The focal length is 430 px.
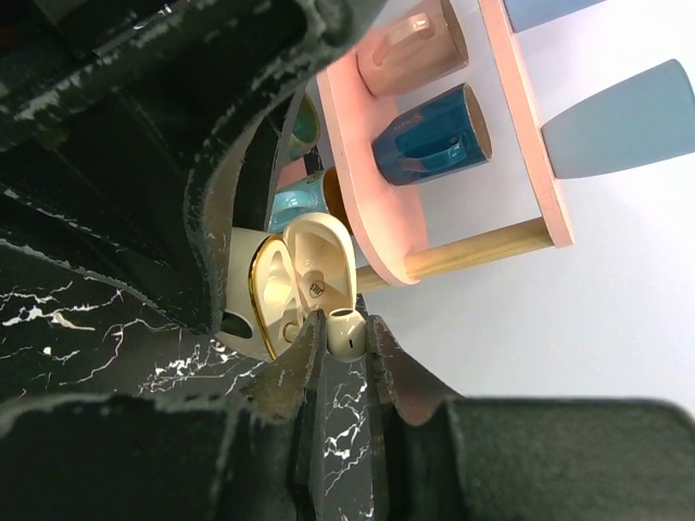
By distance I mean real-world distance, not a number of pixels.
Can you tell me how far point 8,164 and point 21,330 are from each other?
30.9 cm

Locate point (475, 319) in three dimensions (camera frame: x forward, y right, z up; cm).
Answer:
(68.1, 19.8, -8.7)

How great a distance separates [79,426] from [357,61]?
525 millimetres

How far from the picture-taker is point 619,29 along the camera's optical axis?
529 millimetres

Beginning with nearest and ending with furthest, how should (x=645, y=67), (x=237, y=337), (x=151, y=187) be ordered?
(x=151, y=187) < (x=237, y=337) < (x=645, y=67)

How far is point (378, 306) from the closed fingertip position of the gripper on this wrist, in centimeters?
62.4

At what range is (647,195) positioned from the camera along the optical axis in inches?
21.38

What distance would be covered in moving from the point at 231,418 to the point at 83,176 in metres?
0.07

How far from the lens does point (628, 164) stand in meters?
0.36

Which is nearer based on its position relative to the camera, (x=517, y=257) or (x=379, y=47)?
(x=379, y=47)

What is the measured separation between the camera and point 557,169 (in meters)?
0.38

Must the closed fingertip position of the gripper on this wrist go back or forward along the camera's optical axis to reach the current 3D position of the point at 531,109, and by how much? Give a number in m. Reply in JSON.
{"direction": "forward", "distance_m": 0.193}

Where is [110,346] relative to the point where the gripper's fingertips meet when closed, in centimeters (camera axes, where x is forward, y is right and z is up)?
(22.0, -21.0, -5.2)

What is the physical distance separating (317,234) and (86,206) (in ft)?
0.23

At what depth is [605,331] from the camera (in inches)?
23.36

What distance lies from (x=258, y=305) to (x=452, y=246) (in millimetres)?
345

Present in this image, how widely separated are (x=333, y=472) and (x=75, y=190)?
22.69 inches

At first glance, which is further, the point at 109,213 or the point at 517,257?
the point at 517,257

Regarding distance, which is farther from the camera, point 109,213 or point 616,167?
point 616,167

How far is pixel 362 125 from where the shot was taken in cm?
46.5

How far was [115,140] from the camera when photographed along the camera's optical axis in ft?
0.24

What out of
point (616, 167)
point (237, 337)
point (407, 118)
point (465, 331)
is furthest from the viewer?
point (465, 331)

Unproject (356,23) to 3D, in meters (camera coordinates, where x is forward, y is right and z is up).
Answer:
(0.043, 0.001, 0.025)

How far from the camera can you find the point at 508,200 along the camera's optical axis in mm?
628

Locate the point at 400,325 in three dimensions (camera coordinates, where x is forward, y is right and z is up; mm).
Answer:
(747, 85, -105)

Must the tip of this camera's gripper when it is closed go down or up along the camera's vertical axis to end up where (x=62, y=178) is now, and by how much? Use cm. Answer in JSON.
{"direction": "up", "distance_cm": 3.7}

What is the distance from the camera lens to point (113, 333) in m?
0.37
